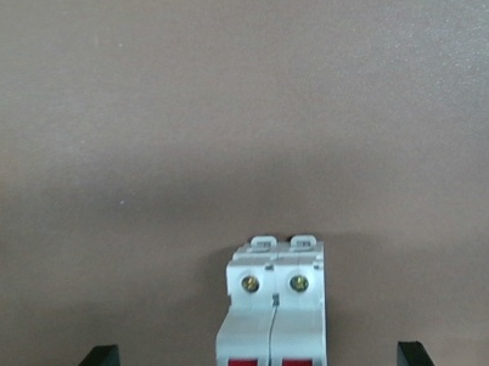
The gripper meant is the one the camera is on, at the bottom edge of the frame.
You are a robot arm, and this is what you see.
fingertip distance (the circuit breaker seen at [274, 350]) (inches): 0.6
